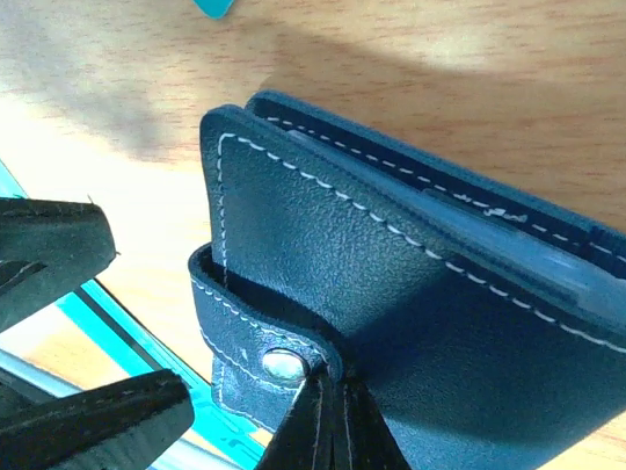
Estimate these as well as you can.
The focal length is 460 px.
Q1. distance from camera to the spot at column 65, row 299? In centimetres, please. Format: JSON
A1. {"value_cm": 21.1}

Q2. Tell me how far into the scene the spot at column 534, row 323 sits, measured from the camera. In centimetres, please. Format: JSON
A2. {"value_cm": 6.0}

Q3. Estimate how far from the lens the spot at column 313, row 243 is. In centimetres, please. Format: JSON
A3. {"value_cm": 7.4}

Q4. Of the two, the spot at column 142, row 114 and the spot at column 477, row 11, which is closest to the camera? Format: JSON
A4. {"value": "spot at column 477, row 11"}

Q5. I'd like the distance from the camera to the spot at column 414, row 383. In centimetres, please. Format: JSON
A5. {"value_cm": 8.1}

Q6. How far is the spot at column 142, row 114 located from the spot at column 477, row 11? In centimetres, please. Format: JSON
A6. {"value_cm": 7.3}

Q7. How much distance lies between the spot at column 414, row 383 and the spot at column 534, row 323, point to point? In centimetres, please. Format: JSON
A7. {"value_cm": 2.8}

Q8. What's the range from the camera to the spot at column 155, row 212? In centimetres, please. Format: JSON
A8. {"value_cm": 12.4}

